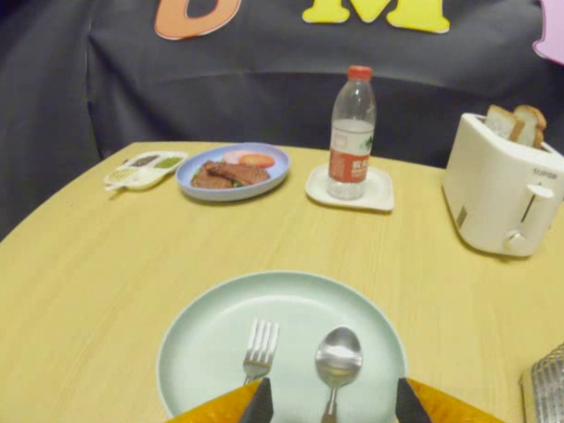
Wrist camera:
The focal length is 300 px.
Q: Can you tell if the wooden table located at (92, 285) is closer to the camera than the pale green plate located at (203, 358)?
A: No.
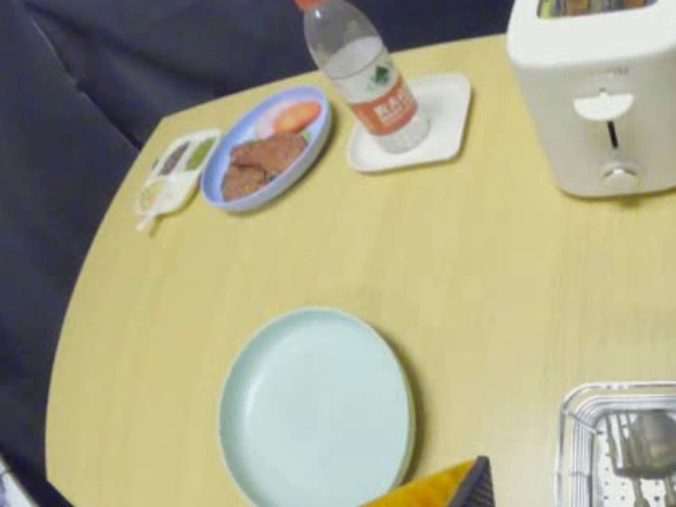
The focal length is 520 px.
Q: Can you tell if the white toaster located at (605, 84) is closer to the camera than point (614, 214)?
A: Yes.
